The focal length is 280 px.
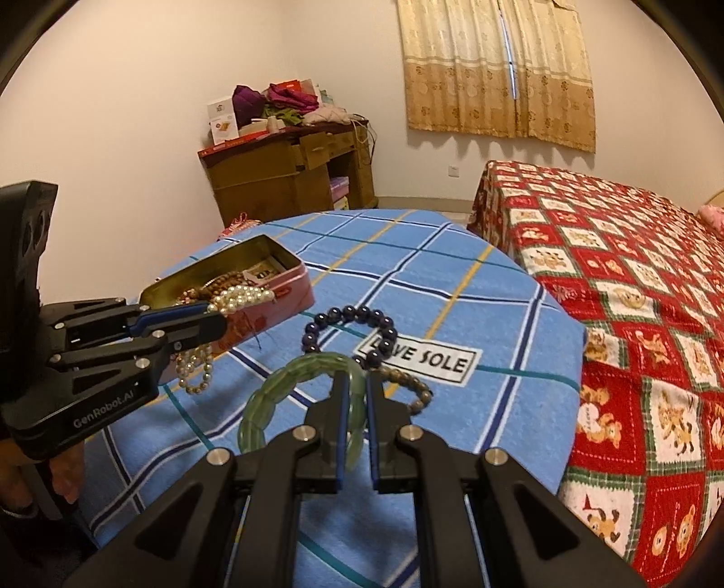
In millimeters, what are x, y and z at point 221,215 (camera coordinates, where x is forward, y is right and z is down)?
(1427, -773, -546)

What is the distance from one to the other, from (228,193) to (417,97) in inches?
58.44

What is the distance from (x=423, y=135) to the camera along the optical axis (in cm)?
178.8

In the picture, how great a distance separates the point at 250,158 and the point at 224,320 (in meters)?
1.30

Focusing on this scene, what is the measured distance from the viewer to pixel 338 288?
1.002 ft

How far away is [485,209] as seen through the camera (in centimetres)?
112.5

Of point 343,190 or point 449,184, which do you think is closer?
point 343,190

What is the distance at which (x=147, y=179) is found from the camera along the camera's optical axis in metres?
0.92

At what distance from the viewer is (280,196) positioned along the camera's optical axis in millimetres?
1233

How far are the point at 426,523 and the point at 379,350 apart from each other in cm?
17.7

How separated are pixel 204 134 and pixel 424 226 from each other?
4.815 ft

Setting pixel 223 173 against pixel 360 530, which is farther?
pixel 223 173

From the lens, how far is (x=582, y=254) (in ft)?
1.00

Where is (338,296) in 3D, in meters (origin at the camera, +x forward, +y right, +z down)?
(0.292, -0.015, -0.012)

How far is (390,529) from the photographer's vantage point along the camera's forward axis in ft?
0.34

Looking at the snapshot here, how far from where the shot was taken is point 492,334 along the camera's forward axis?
0.20m

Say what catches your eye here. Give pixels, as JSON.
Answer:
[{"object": "dark bead bracelet", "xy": [347, 324]}, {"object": "green bangle", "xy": [289, 385]}]

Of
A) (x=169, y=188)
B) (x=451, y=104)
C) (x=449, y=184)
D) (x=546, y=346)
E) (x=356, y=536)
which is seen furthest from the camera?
(x=449, y=184)
